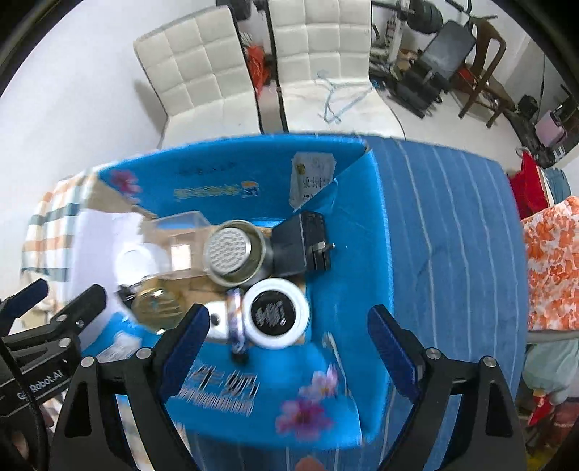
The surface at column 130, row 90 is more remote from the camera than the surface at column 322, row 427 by forty-nine centimetres.
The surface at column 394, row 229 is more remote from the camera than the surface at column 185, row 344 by eighteen centimetres.
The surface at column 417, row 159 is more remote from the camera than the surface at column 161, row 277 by five centimetres.
